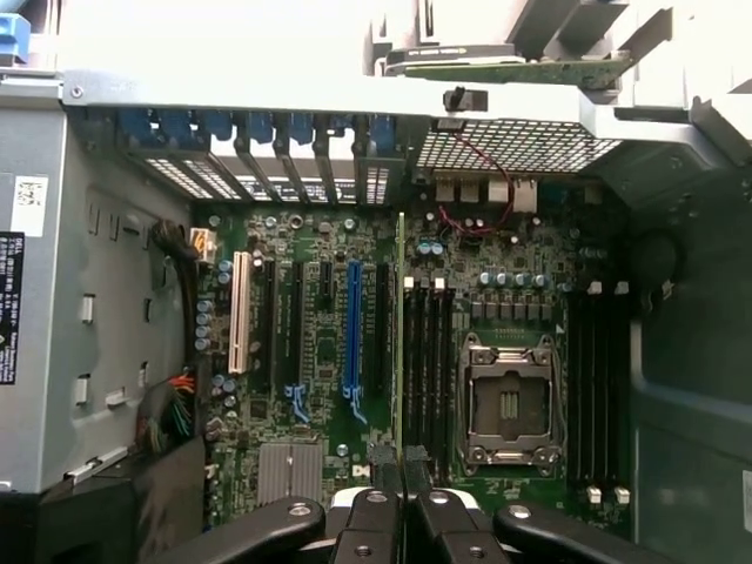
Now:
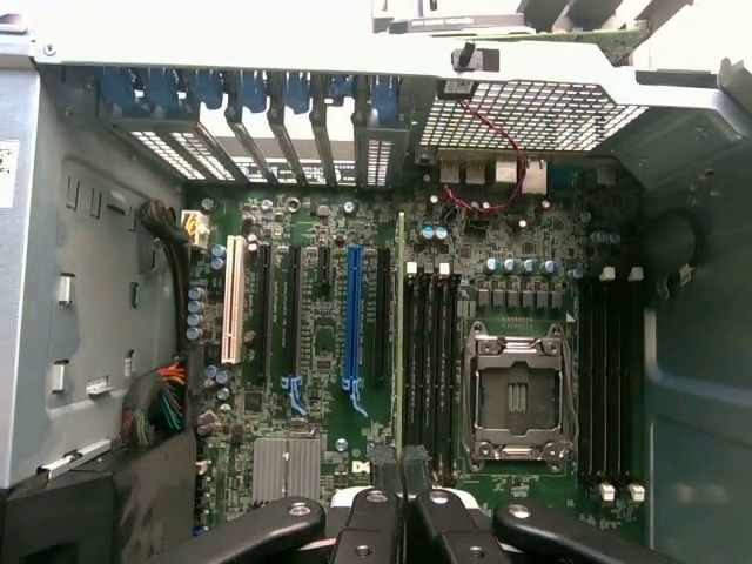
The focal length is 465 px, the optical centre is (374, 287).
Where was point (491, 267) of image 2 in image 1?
[484, 281]
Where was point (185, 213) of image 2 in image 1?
[194, 230]
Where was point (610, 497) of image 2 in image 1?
[597, 500]
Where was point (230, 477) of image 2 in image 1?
[237, 481]
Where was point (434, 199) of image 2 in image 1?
[430, 216]
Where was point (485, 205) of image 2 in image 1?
[479, 222]
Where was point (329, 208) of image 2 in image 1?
[330, 225]
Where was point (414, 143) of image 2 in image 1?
[410, 165]
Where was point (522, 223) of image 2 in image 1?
[514, 239]
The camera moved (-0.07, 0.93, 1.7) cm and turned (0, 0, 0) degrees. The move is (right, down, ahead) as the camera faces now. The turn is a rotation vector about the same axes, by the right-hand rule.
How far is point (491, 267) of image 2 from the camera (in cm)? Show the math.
In image 1: (484, 281)
Lens distortion: small
Without the rotation = (484, 281) rotated by (0, 0, 0) degrees = (484, 281)
Shift in y = 281 - 267 = 14 px
Pixels from centre = 281 - 287 = -6 px
Depth = (focal length * move down - pixels from centre * move ahead) / shift = (465 * 0.93 - (-6) * 1.7) / 14 = (432.45 - (-10.2)) / 14 = 442.65 / 14 = 31.6 cm
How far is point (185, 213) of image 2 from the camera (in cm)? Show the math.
In image 1: (194, 230)
Lens distortion: small
Without the rotation = (194, 230) rotated by (0, 0, 0) degrees = (194, 230)
Shift in y = 230 - 213 = 17 px
Pixels from centre = 230 - 287 = -57 px
Depth = (focal length * move down - pixels from centre * move ahead) / shift = (465 * 0.93 - (-57) * 1.7) / 17 = (432.45 - (-96.9)) / 17 = 529.35 / 17 = 31.1 cm
